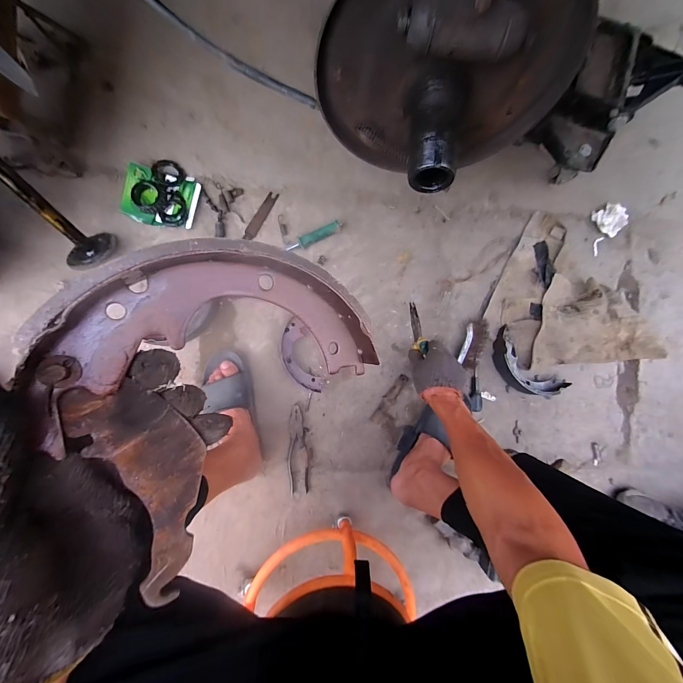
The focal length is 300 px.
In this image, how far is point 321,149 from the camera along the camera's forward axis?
68.4cm

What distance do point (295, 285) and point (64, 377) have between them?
0.131m

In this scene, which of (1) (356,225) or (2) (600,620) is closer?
(2) (600,620)

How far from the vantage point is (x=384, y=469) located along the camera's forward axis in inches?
27.38

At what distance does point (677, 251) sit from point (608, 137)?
393mm

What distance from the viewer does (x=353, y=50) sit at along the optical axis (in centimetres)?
26.7

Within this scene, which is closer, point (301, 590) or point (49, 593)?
point (49, 593)

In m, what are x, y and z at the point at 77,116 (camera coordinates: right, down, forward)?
(-0.560, -0.478, 0.631)

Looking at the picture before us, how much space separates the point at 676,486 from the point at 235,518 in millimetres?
1091

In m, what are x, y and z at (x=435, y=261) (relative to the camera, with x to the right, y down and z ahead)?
(0.227, -0.193, 0.717)

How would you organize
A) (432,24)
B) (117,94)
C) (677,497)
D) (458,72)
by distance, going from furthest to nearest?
(677,497) > (117,94) > (458,72) > (432,24)

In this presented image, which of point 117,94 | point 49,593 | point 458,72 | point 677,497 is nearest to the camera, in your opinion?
point 49,593

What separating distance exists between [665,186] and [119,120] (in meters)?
1.307

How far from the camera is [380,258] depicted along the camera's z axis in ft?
2.307

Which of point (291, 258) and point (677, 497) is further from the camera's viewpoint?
point (677, 497)

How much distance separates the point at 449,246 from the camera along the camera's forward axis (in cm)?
71.3

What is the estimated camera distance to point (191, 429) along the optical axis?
0.171 meters

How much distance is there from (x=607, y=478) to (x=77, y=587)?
1.031m

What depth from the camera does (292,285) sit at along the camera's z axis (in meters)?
0.204

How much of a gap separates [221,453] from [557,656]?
0.504m

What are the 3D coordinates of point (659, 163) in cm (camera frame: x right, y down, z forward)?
(80.5, -45.2, 75.3)

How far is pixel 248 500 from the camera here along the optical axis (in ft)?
2.180

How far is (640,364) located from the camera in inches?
29.56
